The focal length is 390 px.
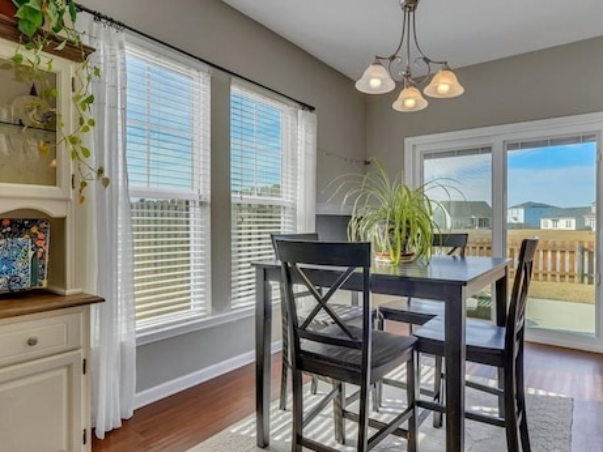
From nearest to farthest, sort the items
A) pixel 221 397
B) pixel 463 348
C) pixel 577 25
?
pixel 463 348, pixel 221 397, pixel 577 25

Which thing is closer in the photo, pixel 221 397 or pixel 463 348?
pixel 463 348

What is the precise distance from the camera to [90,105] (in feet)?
6.98

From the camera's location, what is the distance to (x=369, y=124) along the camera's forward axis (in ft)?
15.5

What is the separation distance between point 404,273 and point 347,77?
3.31 meters

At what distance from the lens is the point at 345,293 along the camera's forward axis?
4.07m

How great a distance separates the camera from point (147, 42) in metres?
2.46

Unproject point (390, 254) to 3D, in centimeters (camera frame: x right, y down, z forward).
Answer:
(46, 14, 199)

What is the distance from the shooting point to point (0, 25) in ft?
5.27

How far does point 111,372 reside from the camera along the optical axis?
2.19 m

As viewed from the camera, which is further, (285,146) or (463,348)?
(285,146)

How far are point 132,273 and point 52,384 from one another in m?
0.77

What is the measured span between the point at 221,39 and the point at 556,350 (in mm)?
3804

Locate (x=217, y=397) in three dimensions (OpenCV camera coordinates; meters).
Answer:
(-0.53, 1.11, 2.58)

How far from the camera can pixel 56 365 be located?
1681 mm

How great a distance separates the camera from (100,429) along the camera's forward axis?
211 cm

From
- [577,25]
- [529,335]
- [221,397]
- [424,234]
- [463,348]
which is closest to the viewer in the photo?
[463,348]

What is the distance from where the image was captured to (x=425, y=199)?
2052 mm

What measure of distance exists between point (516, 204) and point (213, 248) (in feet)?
9.40

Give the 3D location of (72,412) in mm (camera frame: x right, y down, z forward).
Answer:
(-961, 787, 1727)

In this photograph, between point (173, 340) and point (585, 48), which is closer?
point (173, 340)

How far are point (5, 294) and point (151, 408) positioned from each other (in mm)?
1122

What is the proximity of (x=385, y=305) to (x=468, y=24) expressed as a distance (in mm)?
2380
